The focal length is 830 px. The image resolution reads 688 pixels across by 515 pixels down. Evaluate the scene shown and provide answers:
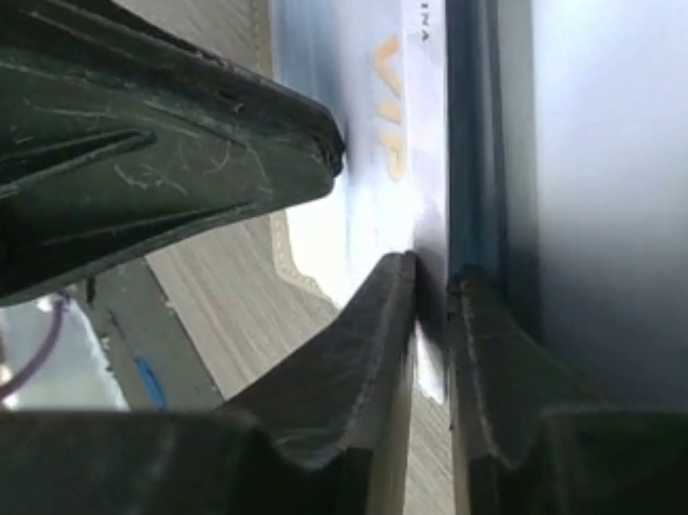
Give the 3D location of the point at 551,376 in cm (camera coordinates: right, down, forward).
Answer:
(2.3, 1.3, 9.0)

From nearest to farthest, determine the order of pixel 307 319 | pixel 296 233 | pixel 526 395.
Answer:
pixel 526 395 < pixel 296 233 < pixel 307 319

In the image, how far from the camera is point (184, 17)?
0.868 feet

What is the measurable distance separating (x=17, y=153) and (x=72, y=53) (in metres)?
0.03

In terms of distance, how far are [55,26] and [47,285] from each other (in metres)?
0.05

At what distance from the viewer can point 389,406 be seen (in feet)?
0.29

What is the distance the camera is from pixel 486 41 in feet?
0.41

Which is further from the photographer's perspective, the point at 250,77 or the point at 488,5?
the point at 250,77

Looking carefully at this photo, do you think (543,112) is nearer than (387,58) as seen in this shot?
Yes

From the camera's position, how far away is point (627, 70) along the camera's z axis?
0.325 ft

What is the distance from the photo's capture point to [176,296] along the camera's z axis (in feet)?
1.10

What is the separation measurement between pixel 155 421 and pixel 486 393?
0.05m

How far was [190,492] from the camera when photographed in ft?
0.11

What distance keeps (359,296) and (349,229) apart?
53mm

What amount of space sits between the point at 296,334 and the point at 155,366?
16.2cm

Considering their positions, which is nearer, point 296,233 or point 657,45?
point 657,45

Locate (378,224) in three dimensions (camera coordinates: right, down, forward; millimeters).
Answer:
(7, -6, 162)

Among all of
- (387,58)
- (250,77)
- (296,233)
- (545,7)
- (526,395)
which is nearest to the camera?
(526,395)

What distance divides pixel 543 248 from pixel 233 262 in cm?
16.3

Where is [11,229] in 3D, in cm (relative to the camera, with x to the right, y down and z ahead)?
(-6.7, -0.6, 17.6)

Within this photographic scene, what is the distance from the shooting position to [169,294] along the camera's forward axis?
0.34m

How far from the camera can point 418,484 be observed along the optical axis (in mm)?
194

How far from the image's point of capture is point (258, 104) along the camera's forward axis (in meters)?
0.16
